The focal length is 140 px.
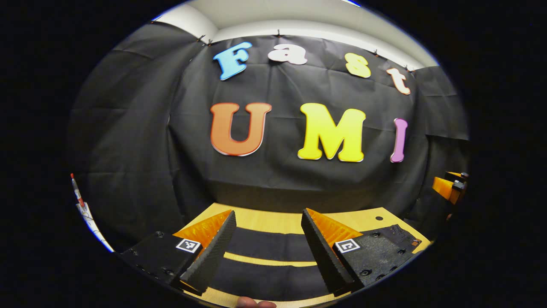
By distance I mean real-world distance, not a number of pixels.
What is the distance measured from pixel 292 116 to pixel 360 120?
1.141ft

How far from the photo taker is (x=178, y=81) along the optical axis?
57.7 centimetres

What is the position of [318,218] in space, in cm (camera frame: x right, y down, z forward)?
(4.2, 6.5, 10.9)

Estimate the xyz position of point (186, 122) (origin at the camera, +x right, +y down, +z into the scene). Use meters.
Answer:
(-0.455, -0.200, 0.602)

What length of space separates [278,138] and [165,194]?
0.730m

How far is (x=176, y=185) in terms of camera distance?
0.641 metres

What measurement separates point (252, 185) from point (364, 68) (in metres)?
1.039

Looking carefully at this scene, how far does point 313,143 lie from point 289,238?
448 millimetres

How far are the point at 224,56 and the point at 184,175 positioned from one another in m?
0.867

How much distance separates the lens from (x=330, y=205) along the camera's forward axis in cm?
61.7

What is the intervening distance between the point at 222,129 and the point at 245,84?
28.5cm

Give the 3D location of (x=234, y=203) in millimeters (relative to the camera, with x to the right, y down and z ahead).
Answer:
(-197, 279, 643)

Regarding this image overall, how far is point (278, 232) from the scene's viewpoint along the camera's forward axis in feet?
1.523

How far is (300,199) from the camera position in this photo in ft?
2.034

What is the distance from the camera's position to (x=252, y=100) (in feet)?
1.962

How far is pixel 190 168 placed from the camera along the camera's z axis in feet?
2.099

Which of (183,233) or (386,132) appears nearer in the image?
(183,233)

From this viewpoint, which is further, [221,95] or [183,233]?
[221,95]

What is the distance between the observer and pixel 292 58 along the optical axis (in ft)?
1.880

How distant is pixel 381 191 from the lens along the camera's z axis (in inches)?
23.05
